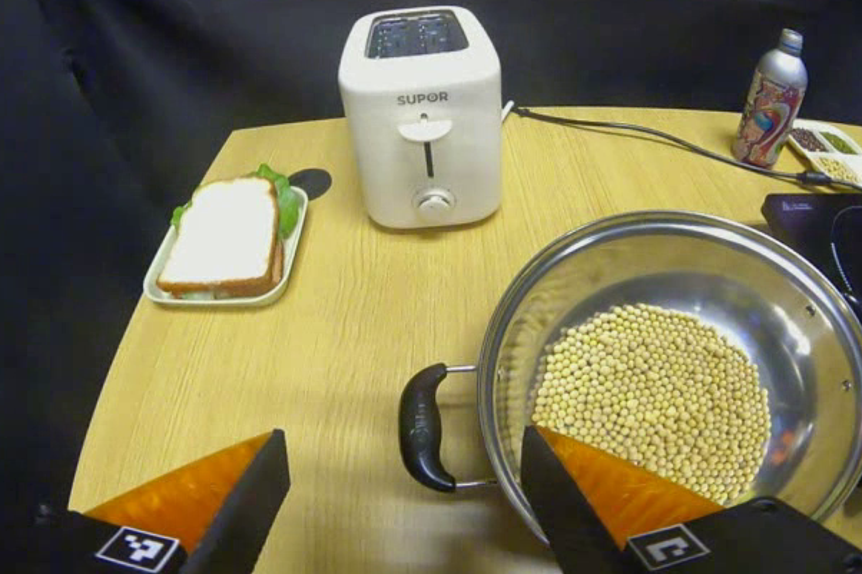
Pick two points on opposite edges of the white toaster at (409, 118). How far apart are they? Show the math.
Real span ~ 10.1 cm
Edges: (348, 125), (499, 109)
Span in pixels = sqrt((499 - 348)**2 + (125 - 109)**2) = 152 px
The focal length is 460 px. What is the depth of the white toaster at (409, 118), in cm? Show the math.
Depth = focal length * real span / span in pixels = 460 * 10.1 / 152 = 30.6 cm
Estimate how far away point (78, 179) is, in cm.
49.4
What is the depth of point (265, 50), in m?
0.493
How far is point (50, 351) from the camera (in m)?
0.444
